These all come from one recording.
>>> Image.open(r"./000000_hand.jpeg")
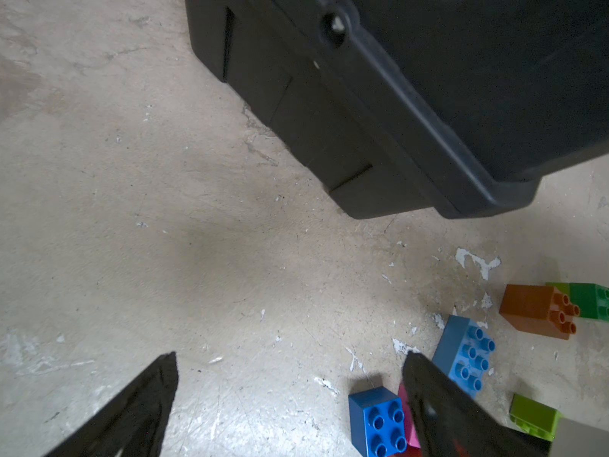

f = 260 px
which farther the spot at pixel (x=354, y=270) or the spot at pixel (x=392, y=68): the spot at pixel (x=354, y=270)
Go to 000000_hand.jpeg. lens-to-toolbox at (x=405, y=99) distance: 95 millimeters
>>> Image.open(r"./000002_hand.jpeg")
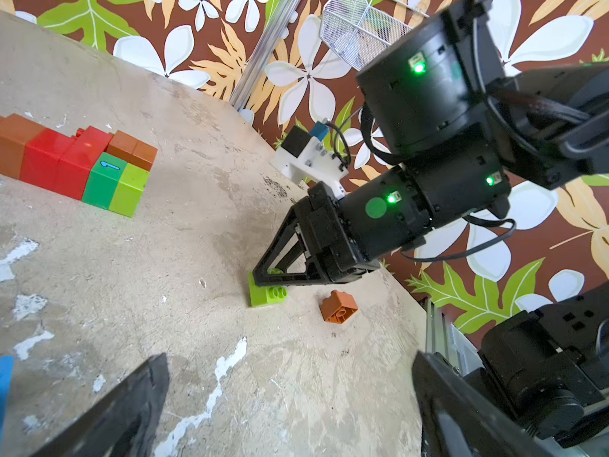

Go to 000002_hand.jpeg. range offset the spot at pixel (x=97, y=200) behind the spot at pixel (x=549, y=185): 52 millimeters
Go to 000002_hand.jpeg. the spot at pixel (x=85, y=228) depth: 194 millimeters
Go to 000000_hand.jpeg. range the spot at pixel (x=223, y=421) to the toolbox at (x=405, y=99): 191 millimeters
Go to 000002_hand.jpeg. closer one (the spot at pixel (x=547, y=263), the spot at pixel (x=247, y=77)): the spot at pixel (x=547, y=263)
